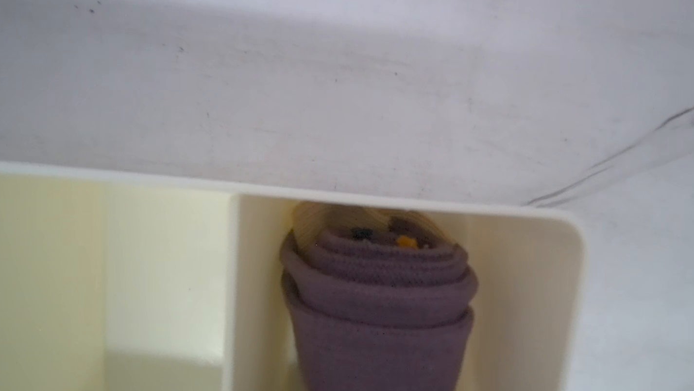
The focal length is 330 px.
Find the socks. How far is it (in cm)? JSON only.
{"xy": [380, 350], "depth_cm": 7.6}
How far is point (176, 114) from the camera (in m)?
0.12
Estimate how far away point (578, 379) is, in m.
0.15
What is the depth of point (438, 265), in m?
0.08
